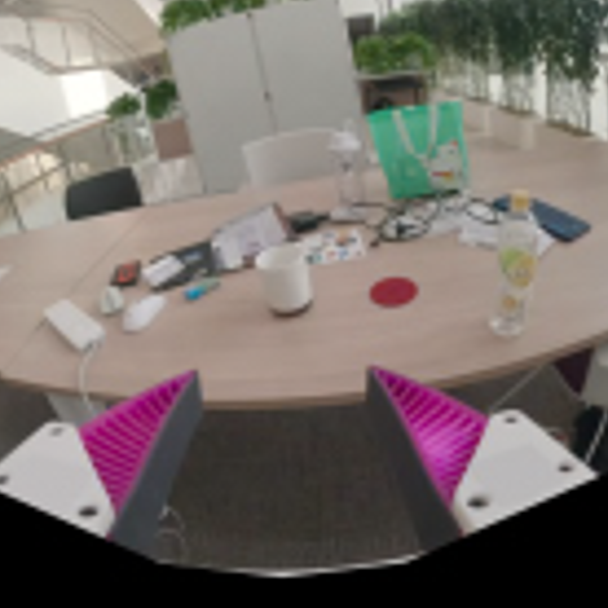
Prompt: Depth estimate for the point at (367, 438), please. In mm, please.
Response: 1294 mm

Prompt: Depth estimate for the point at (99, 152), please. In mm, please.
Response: 4588 mm

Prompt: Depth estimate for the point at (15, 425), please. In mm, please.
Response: 1407 mm

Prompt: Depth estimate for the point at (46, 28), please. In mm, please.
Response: 3421 mm

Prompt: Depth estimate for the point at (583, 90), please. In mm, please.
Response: 2157 mm

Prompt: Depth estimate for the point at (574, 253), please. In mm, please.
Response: 654 mm

